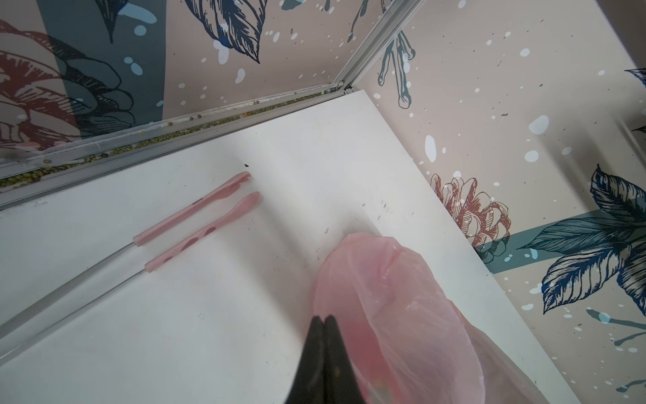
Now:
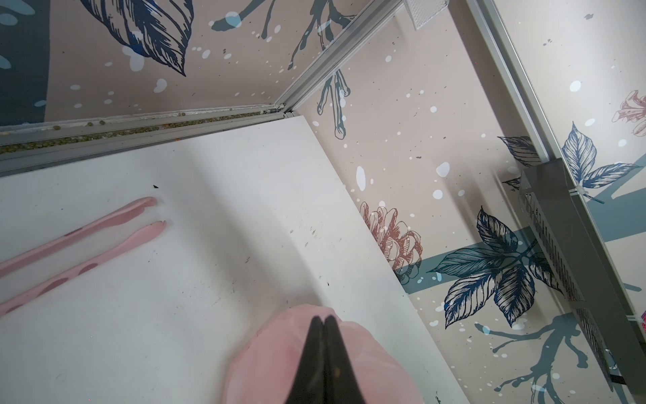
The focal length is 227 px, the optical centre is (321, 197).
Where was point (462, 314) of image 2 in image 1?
[568, 298]
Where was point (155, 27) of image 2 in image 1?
[237, 16]
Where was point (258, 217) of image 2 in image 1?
[331, 191]
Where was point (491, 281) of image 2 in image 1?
[612, 258]
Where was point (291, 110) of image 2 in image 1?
[350, 86]
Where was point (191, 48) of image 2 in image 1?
[265, 33]
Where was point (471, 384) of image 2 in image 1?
[582, 380]
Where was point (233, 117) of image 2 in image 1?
[298, 100]
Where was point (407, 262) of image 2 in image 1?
[490, 237]
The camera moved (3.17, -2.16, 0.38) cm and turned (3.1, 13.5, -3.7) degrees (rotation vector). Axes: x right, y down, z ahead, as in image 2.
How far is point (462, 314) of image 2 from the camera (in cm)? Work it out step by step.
In image 1: (568, 298)
Lens distortion: small, but non-square pixels can throw off triangulation
Estimated depth ≈ 65.7 cm
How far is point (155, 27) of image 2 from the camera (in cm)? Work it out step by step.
In image 1: (237, 16)
Lens distortion: small, but non-square pixels can throw off triangulation
Estimated depth ≈ 24.3 cm
